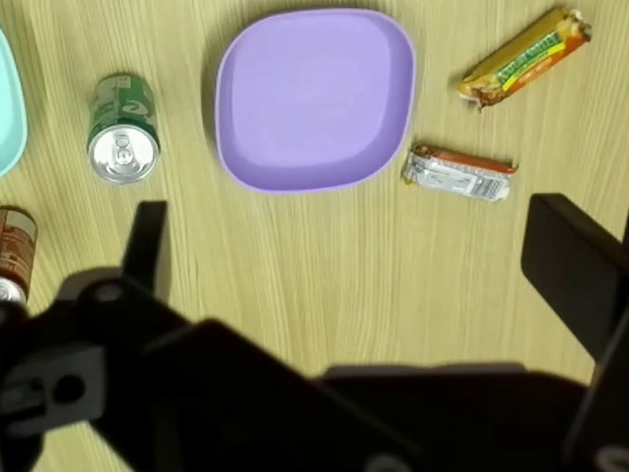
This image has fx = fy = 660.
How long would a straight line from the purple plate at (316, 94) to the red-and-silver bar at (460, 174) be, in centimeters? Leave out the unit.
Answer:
17.8
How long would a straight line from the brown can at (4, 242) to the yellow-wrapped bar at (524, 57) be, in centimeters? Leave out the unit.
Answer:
50.0
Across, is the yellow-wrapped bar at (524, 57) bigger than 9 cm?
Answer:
No.
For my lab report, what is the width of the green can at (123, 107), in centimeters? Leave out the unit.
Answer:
5.1
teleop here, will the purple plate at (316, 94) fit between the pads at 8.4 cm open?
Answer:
No.
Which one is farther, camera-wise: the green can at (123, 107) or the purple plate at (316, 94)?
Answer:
purple plate
